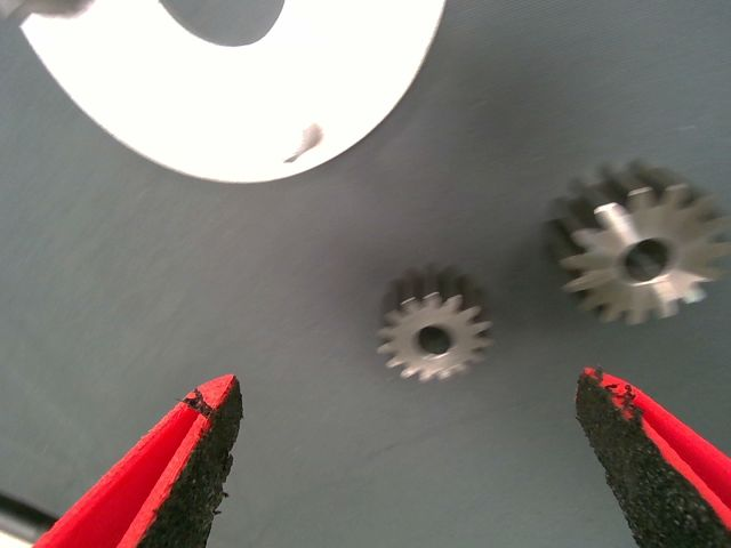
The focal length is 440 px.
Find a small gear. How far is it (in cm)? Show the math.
Location: (435, 333)
Opposite edges: (432, 377), (439, 272)
Size in the image = √((439 − 432)² + (377 − 272)²) = 105 px
True size ≈ 4.3 cm
Depth = focal length × true size / size in the image = 440 × 4.3 / 105 = 18.0 cm
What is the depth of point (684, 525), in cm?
6.6
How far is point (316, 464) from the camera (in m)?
0.248
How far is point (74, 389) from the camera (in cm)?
23.5
